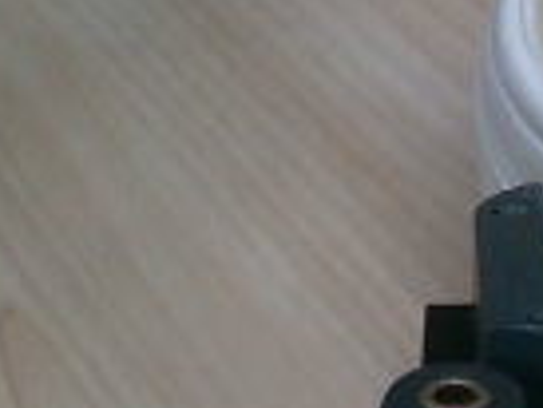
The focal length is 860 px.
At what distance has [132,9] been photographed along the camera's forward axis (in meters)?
0.245

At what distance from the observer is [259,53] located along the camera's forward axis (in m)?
0.220

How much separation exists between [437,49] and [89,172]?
87 millimetres

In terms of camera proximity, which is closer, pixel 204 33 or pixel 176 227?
pixel 176 227

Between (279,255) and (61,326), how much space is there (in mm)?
48

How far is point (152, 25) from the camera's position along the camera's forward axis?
0.784ft

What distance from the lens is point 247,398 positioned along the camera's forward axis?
0.557 ft

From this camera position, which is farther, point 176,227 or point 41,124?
point 41,124

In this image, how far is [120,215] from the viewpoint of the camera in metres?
0.207

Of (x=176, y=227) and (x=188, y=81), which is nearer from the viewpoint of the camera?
(x=176, y=227)

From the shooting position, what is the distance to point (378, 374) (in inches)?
6.38

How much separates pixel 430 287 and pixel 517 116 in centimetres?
6.1

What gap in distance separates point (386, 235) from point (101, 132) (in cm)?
8.1

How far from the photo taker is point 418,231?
176mm

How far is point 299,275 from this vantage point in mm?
181

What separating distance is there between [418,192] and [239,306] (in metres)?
0.043

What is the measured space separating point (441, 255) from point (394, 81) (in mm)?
49

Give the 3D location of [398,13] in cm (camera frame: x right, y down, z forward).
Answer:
(3.1, -4.7, 21.1)

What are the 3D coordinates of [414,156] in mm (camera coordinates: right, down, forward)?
(31, -10, 186)

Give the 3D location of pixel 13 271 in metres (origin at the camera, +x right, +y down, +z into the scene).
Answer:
(-0.055, 0.015, 0.208)

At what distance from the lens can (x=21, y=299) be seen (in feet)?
0.667
